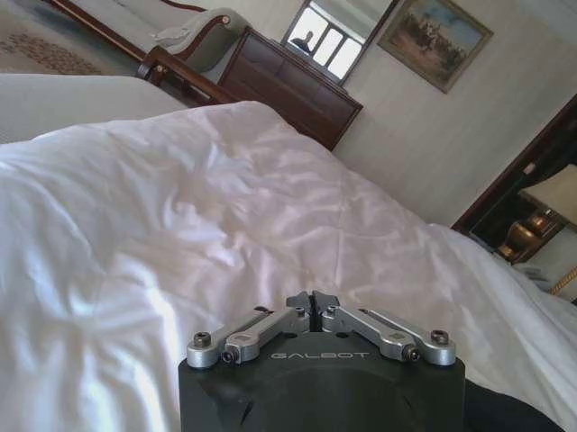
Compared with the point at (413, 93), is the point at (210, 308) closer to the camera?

Yes

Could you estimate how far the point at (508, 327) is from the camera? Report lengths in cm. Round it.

Roughly 104 cm from the viewpoint.

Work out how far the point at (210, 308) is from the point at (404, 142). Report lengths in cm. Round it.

About 341 cm apart.

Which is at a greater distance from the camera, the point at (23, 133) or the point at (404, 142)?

The point at (404, 142) sits farther back.

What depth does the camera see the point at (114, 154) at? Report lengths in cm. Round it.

The depth is 46 cm.

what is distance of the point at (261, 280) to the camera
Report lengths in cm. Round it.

48 cm from the camera.

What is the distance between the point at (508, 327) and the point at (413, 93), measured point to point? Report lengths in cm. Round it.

275 cm or so.

